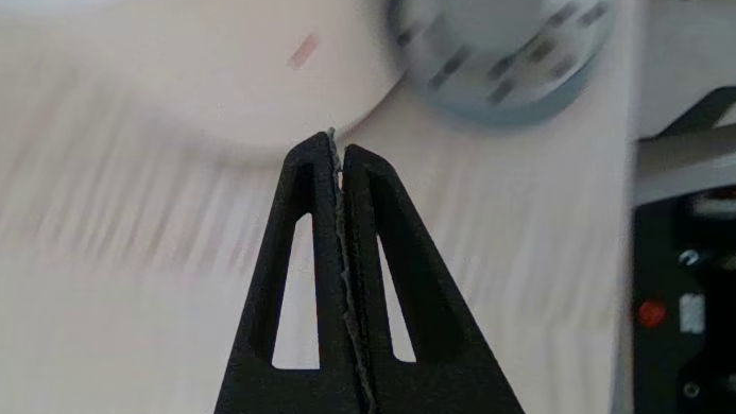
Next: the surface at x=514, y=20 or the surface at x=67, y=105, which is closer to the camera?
It's the surface at x=514, y=20.
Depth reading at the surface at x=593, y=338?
Approximately 41 cm.
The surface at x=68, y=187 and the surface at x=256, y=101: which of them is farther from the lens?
That's the surface at x=68, y=187.
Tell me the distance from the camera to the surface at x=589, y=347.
I'd say 41 cm.
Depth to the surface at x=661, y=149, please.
Roughly 92 cm from the viewpoint.
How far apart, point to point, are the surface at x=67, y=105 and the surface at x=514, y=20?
Approximately 35 cm.
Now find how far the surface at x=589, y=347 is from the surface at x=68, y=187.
I get 37 cm.
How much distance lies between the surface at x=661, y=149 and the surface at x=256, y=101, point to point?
They're about 70 cm apart.
